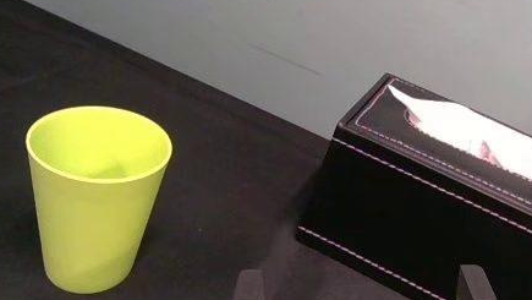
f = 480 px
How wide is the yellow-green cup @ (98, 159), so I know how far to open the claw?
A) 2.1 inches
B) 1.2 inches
A
